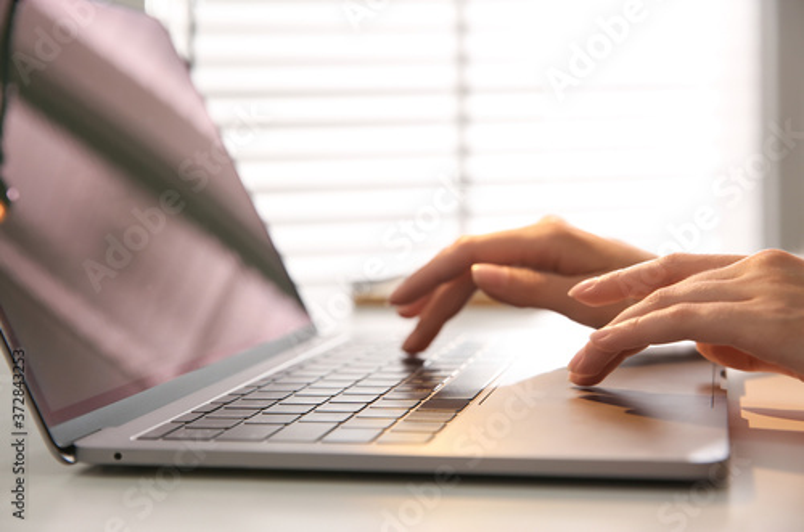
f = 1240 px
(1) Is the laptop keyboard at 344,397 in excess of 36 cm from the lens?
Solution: Yes
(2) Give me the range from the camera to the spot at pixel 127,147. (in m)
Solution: 0.60
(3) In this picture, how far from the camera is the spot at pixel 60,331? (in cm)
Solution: 50
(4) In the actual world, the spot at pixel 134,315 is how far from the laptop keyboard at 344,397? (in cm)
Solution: 11
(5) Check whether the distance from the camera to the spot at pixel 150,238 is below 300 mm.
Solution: No
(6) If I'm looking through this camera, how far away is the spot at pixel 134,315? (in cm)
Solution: 55
